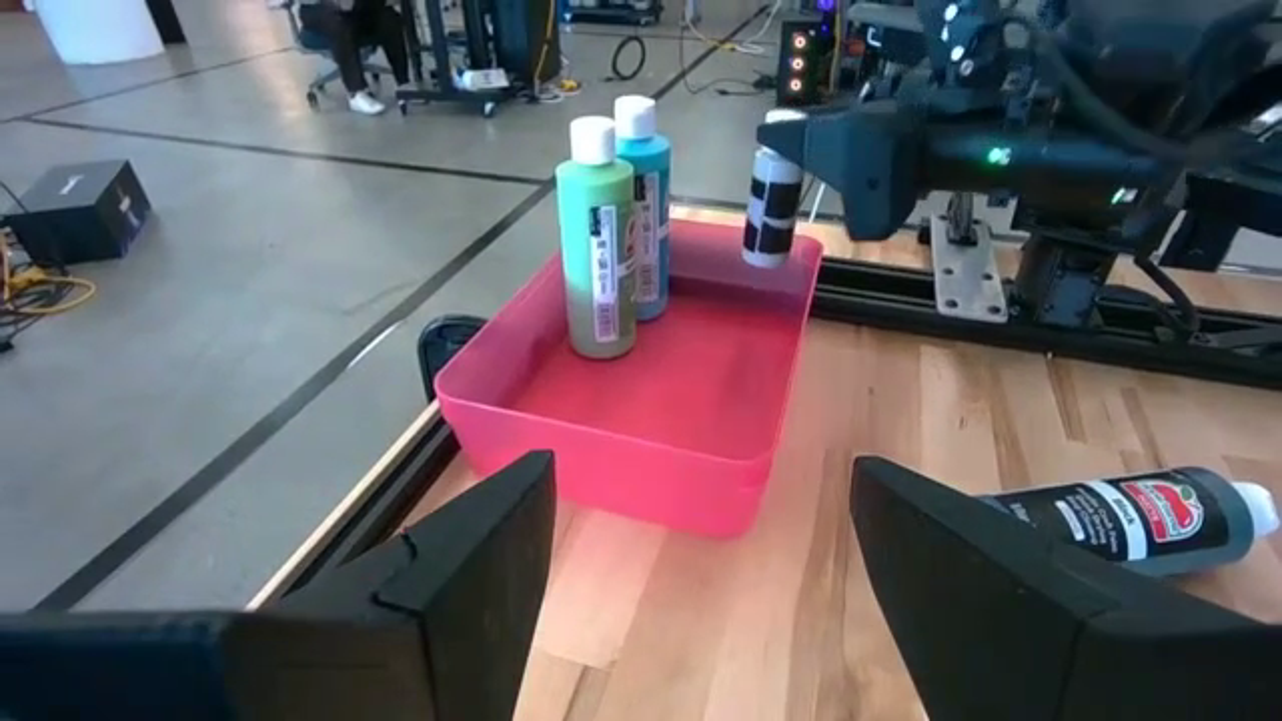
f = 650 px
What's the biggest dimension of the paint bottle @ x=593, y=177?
16.1 cm
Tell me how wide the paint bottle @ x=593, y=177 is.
4.5 cm
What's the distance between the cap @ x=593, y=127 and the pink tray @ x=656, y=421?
18.7 cm
